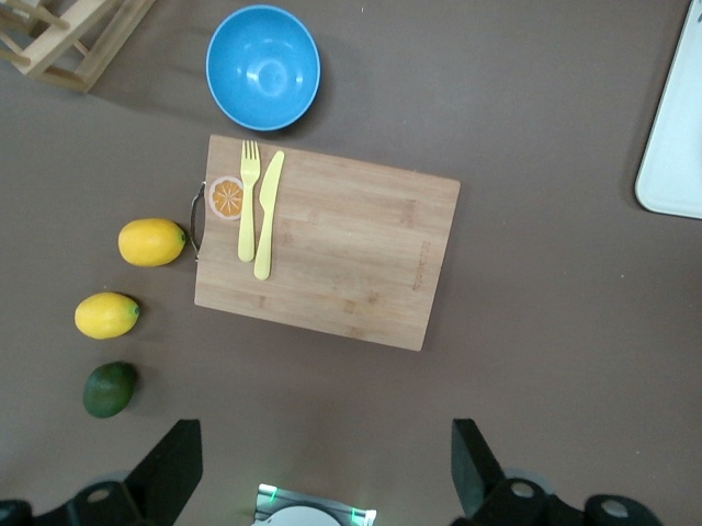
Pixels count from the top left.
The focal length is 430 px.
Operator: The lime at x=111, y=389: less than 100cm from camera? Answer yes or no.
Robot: Yes.
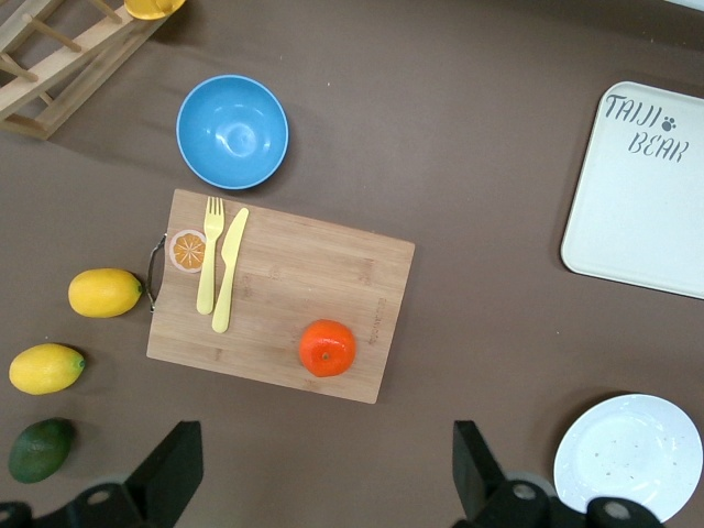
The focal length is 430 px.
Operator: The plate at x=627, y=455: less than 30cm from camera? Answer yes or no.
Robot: No.
